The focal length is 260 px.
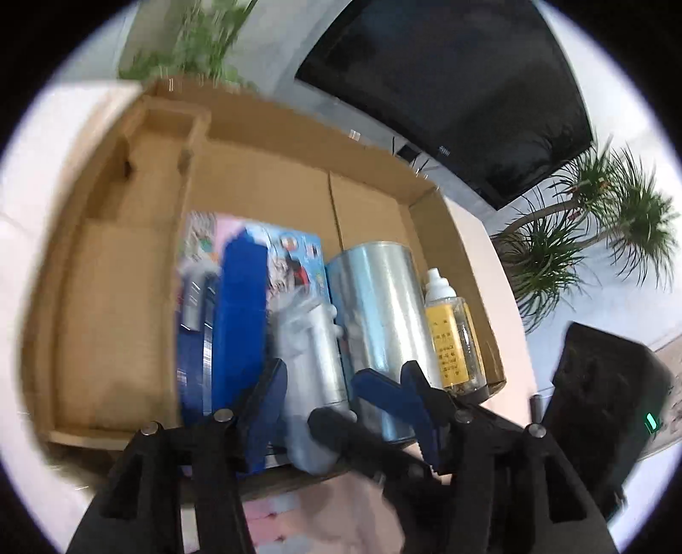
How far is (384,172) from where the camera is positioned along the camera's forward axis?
38.3 cm

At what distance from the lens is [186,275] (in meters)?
0.147

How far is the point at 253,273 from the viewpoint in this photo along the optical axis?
0.136m

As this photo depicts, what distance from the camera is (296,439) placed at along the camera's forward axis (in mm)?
129

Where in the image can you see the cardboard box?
(107,264)

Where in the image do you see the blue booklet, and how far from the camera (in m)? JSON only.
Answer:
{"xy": [294, 255], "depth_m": 0.226}

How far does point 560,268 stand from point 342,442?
4.690 feet

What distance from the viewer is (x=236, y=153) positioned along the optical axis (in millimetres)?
280

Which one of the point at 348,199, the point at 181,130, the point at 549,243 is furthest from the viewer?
the point at 549,243

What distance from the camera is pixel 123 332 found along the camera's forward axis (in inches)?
4.32

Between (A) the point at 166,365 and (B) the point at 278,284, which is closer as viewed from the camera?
(A) the point at 166,365

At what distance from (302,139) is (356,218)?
0.445 feet

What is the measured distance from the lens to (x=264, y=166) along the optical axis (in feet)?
0.981

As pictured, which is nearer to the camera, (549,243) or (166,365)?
(166,365)

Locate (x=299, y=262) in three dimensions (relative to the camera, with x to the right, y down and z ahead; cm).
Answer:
(-3.9, -2.5, 22.5)

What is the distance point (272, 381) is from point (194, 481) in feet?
0.195

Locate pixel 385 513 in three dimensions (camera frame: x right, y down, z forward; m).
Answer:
(0.044, 0.238, 0.202)

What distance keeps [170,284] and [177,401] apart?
2.64 inches

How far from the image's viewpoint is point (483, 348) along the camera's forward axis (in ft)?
1.071

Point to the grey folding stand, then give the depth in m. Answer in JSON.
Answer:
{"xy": [309, 375], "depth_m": 0.157}
